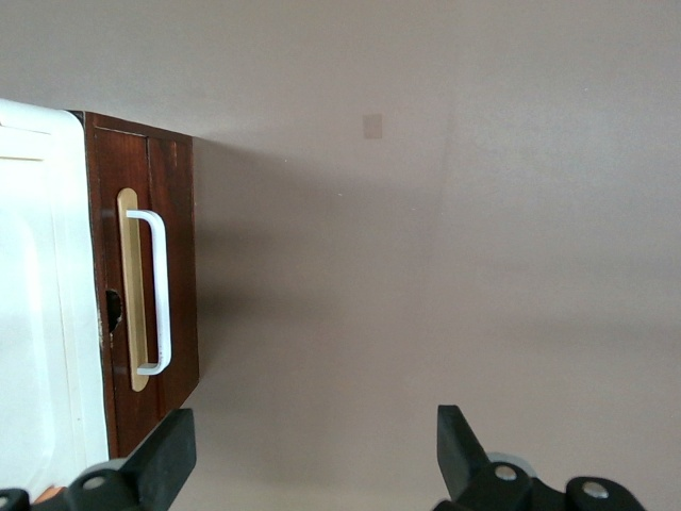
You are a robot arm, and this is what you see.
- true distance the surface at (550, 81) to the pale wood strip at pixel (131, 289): 523 mm
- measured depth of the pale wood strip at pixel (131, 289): 401 mm
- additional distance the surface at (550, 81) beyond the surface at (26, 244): 205 mm
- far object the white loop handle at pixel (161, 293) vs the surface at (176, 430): The white loop handle at pixel (161, 293)
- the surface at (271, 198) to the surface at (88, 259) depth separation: 191 mm
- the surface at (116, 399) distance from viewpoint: 394 mm
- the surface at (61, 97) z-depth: 526 mm
